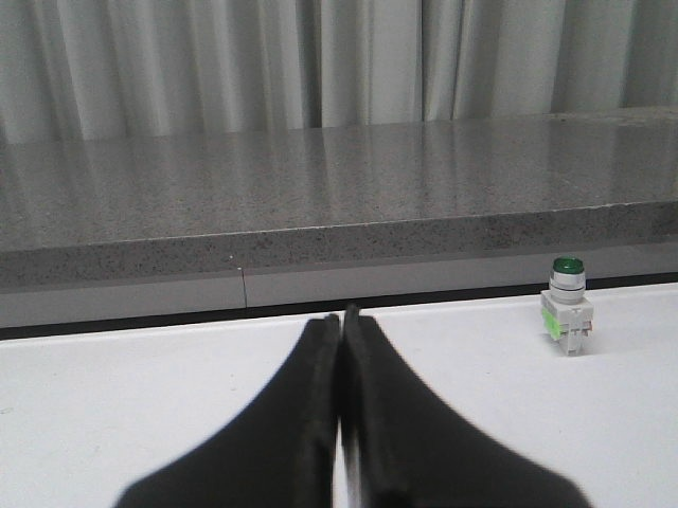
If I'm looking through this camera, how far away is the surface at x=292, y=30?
About 1.020 meters
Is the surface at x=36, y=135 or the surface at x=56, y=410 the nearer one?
The surface at x=56, y=410
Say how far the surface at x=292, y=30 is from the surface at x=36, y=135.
About 0.566 meters
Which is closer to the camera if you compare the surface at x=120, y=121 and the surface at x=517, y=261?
The surface at x=517, y=261
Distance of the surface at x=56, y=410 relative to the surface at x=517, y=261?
About 0.437 meters
